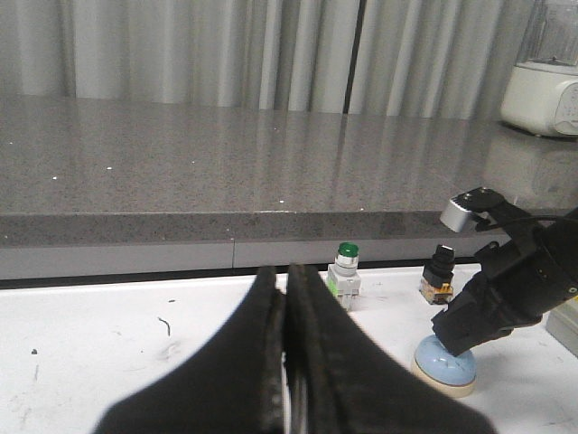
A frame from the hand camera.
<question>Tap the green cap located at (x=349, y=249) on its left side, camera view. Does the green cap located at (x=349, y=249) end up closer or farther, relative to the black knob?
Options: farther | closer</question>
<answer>closer</answer>
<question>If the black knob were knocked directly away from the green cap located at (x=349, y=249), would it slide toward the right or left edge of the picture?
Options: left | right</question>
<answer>right</answer>
